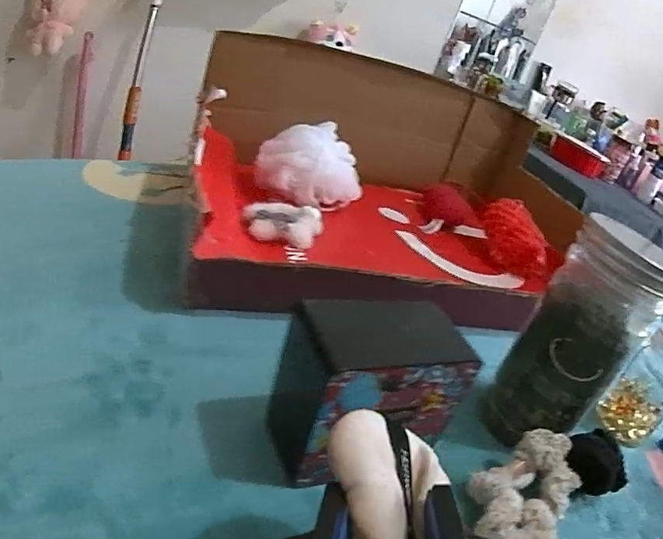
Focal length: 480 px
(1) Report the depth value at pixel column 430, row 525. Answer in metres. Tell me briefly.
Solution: Roughly 0.090 metres from the viewpoint.
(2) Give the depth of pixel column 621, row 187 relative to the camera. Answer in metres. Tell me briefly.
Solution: Roughly 1.339 metres from the viewpoint.
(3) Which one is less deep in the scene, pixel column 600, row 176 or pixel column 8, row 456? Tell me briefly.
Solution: I'd say pixel column 8, row 456.
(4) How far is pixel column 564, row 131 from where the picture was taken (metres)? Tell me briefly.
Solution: The camera is 1.335 metres from pixel column 564, row 131.
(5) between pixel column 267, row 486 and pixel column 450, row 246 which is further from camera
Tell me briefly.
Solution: Pixel column 450, row 246 is the farther one.
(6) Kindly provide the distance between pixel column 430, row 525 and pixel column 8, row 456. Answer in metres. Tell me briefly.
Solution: Best guess: 0.169 metres.
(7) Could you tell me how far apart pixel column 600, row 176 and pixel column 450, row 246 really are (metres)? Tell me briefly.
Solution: approx 1.087 metres
